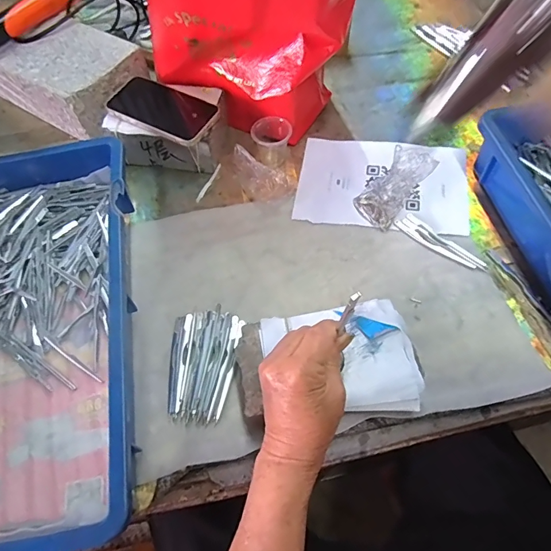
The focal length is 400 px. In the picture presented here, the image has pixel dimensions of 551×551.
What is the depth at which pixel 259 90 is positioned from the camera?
0.518 metres

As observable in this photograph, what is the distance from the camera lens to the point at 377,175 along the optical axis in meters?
0.537

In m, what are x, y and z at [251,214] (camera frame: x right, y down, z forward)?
(-0.031, -0.077, 0.513)

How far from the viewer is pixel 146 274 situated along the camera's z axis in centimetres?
46.4

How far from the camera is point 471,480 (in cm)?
43.8

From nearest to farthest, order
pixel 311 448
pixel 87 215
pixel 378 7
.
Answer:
pixel 311 448 → pixel 87 215 → pixel 378 7

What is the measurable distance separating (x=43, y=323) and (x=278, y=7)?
413mm

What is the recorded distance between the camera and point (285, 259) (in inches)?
18.98

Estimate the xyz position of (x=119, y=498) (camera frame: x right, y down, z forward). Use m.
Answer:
(-0.115, 0.165, 0.290)

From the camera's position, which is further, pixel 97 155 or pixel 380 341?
pixel 97 155

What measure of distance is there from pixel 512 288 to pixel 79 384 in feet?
1.544

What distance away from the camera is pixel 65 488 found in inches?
13.88

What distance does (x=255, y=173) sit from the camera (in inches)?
21.04

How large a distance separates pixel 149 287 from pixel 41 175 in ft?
0.683

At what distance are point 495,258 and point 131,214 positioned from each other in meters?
0.439

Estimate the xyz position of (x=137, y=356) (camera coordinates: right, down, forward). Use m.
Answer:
(-0.146, 0.085, 0.418)

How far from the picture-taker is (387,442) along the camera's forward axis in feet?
1.258

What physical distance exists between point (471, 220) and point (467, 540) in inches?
13.63

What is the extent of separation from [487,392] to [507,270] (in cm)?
15.0

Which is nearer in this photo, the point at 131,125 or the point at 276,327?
the point at 276,327

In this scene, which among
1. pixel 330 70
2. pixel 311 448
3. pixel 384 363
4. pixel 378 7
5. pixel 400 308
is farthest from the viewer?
pixel 378 7

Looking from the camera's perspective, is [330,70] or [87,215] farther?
[330,70]

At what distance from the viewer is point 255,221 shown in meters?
0.508
